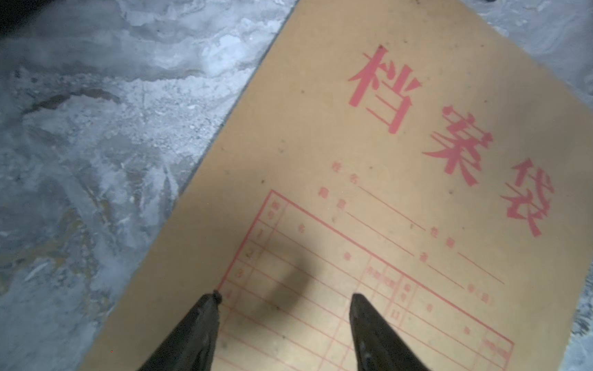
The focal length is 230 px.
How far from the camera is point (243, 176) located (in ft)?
0.370

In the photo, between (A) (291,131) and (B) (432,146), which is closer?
(A) (291,131)

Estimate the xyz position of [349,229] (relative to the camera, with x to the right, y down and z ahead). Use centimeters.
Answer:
(2.8, 2.2, 12.6)

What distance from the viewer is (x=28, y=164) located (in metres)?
0.091

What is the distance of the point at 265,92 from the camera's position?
0.116 meters

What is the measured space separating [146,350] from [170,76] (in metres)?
0.117

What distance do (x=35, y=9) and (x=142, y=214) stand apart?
9.5cm

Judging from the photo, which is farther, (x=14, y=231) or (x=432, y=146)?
(x=432, y=146)

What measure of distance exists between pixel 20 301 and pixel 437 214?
203 mm

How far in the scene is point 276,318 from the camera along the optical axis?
116 millimetres

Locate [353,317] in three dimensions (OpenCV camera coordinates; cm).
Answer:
(2.2, 4.7, 9.2)

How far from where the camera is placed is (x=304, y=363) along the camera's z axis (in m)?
0.119

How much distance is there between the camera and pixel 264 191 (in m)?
0.115

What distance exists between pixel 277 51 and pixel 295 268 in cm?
10.4

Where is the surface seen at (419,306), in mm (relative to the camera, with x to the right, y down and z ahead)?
(69, 63, 136)

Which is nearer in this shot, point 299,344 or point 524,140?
point 299,344

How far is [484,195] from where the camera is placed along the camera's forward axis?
0.487ft

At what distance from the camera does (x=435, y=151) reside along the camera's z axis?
140 millimetres

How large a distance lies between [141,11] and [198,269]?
118mm

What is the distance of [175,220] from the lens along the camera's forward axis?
10.5cm

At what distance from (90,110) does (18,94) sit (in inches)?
1.09
